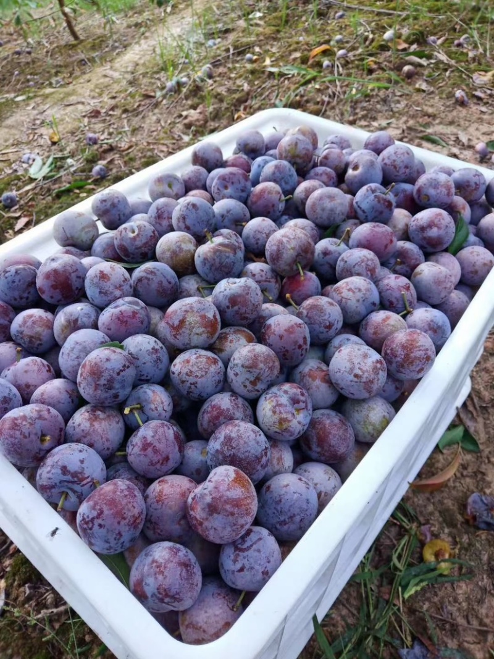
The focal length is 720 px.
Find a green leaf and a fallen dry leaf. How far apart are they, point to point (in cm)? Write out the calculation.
Green leaf: at (459, 236), depth: about 69.5 cm
Fallen dry leaf: at (438, 477), depth: about 71.0 cm
Offset across the image: about 23.5 cm
Depth offset = 71.0 - 69.5 = 1.5 cm
Distance = sqrt(offset across the image^2 + depth offset^2) = sqrt(23.5^2 + 1.5^2) = 23.5 cm
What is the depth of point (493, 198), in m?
0.749
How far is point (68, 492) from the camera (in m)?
0.500
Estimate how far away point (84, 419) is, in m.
0.525
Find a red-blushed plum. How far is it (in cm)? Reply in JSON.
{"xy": [111, 517], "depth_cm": 47.3}
